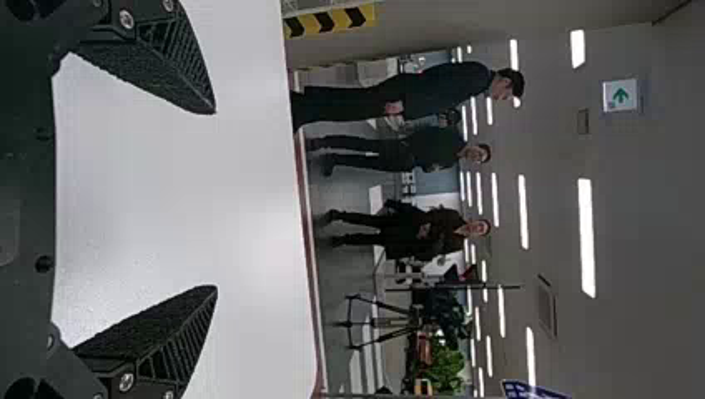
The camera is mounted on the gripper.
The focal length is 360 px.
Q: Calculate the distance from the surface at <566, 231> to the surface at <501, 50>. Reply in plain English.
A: Straight-line distance, the surface at <566, 231> to the surface at <501, 50>: 3.42 m.
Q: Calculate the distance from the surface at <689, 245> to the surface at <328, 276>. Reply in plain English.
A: Straight-line distance, the surface at <689, 245> to the surface at <328, 276>: 2.84 m.
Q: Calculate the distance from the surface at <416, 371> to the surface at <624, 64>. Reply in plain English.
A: Straight-line distance, the surface at <416, 371> to the surface at <624, 64>: 7.62 m.
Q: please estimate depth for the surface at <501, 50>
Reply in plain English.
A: From the lens, the surface at <501, 50> is about 6.20 m away.
